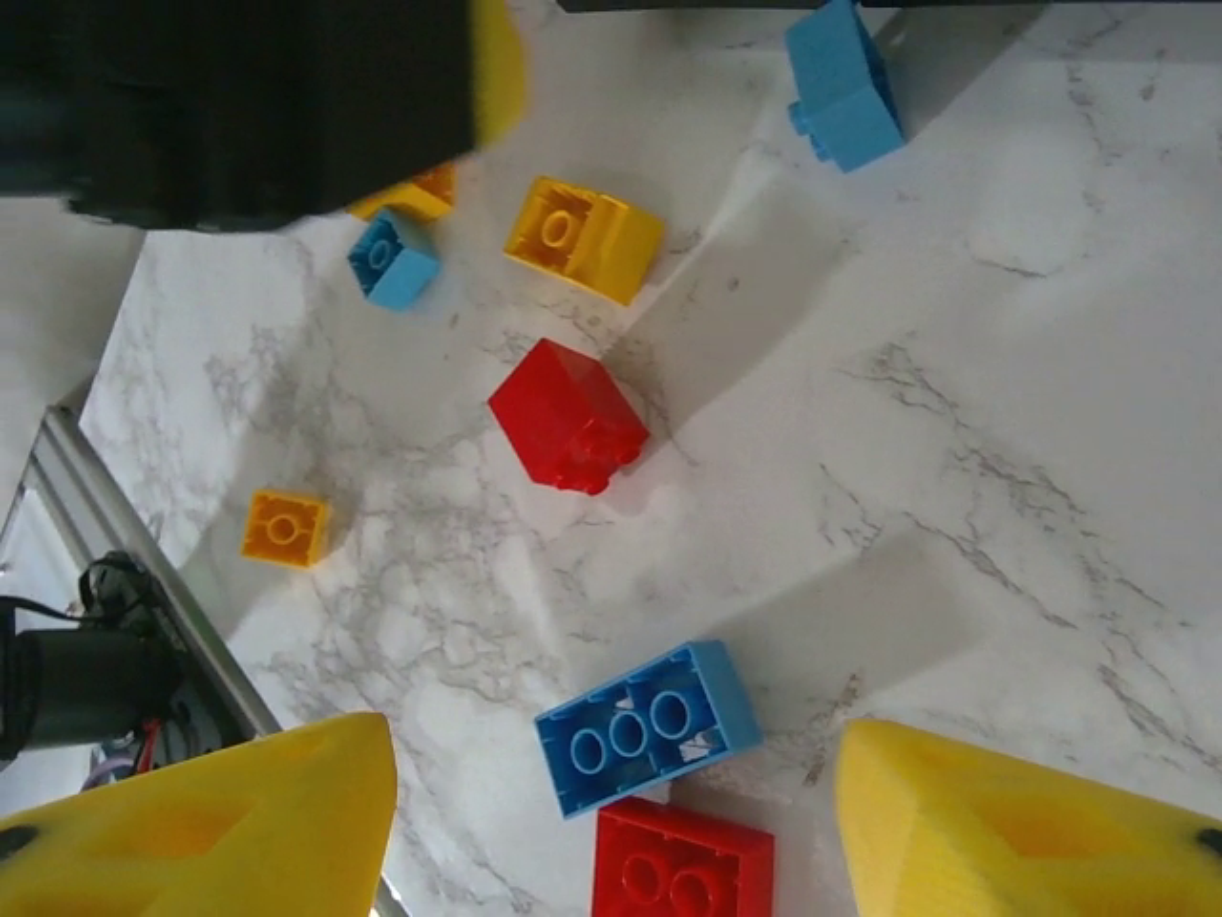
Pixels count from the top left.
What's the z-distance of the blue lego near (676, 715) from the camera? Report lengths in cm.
21.6
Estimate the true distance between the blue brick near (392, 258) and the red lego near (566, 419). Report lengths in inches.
5.5
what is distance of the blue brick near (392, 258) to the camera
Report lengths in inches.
12.8
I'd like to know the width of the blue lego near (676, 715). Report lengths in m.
0.031
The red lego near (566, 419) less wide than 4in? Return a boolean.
true
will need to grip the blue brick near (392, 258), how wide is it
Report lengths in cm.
3.9
